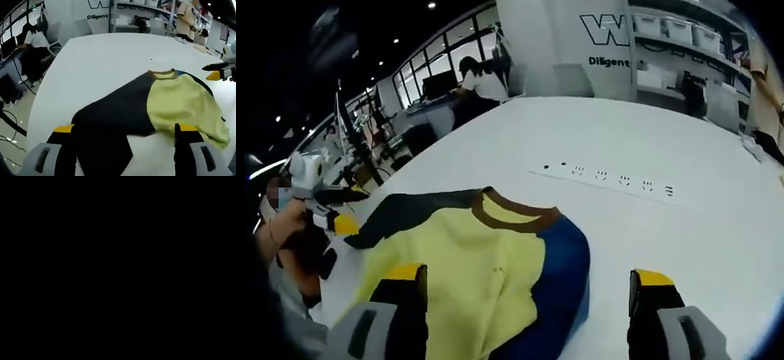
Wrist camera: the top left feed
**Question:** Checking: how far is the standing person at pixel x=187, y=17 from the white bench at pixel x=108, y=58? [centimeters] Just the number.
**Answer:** 133.1

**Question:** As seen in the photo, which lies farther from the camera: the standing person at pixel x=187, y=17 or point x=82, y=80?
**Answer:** standing person at pixel x=187, y=17

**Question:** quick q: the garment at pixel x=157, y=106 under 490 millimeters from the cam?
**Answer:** yes

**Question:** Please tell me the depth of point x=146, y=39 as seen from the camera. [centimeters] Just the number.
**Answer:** 66.9

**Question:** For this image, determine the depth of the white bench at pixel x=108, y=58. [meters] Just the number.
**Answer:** 0.385

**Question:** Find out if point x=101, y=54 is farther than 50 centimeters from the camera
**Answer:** no

